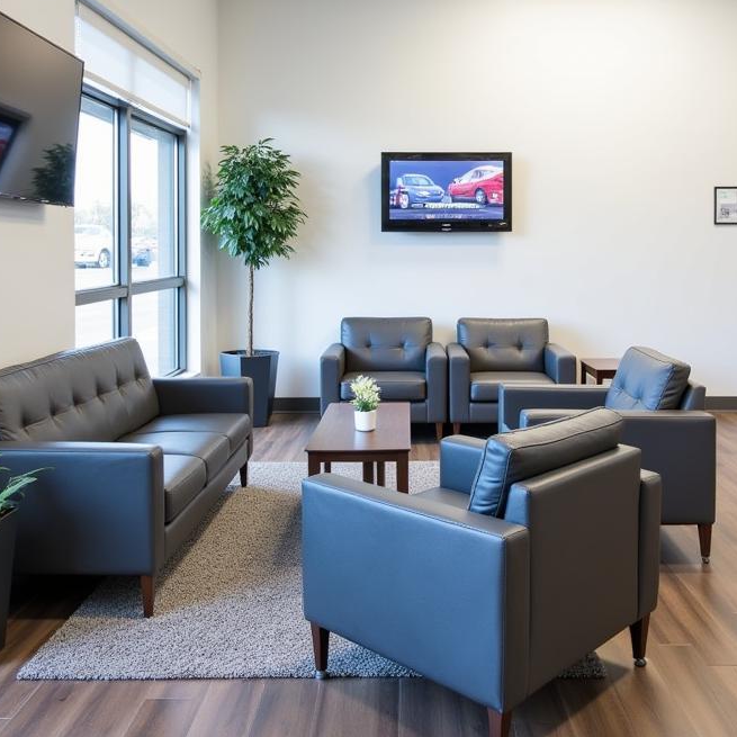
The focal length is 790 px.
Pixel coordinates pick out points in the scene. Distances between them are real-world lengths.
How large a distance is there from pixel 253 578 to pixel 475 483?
4.64ft

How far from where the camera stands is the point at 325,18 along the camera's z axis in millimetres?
6063

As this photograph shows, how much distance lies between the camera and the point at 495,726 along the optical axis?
6.59ft

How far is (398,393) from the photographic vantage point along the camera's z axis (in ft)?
17.8

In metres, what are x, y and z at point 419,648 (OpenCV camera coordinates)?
(0.14, 0.73, 2.13)

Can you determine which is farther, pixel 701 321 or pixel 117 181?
pixel 701 321

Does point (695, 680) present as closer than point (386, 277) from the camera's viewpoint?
Yes

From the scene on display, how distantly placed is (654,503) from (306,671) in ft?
3.89

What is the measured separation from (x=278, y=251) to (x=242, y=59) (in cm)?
166

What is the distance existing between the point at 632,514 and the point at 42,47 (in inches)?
111

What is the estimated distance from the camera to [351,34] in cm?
605

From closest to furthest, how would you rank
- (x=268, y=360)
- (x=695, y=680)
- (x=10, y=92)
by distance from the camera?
(x=695, y=680) < (x=10, y=92) < (x=268, y=360)

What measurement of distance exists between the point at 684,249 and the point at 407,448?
3.89 meters

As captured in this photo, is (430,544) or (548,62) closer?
(430,544)

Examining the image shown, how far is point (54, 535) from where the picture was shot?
2761 mm

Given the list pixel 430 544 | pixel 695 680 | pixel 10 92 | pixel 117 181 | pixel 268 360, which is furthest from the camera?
pixel 268 360

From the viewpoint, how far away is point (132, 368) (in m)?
4.05

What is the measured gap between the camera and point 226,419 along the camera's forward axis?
13.4 ft

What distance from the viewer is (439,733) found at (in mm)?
2187

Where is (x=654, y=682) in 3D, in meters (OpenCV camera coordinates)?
(0.87, 0.94, 2.43)

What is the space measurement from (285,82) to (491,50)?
1.66 metres

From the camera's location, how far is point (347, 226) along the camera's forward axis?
6.23 meters

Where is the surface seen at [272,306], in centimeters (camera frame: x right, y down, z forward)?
(-76, -51, 633)
